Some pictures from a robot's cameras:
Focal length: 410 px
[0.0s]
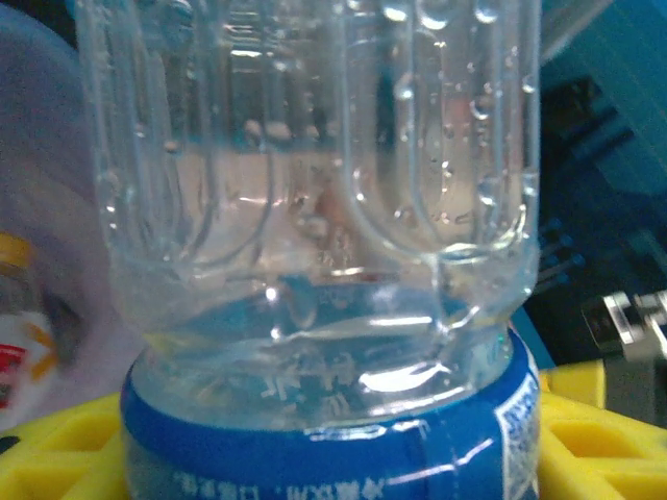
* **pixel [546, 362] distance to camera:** 0.734 metres.
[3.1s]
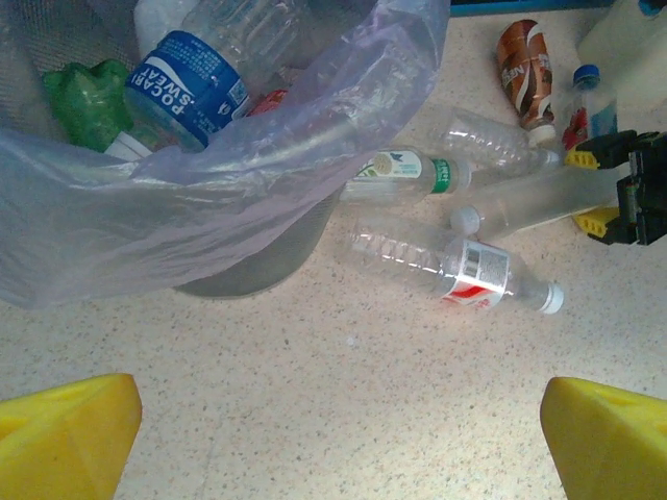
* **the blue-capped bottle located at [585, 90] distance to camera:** 0.538 metres.
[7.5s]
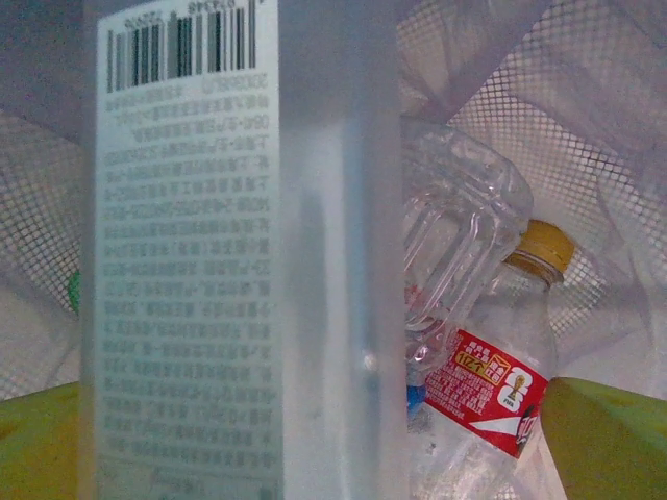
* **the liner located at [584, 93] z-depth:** 0.126 metres.
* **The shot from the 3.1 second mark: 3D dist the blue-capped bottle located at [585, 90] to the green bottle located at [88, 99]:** 0.582 metres.
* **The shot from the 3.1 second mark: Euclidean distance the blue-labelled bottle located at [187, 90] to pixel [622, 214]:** 0.427 metres.
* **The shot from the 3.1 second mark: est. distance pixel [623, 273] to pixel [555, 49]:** 0.354 metres.
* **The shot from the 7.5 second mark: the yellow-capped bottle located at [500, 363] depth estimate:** 0.147 metres.
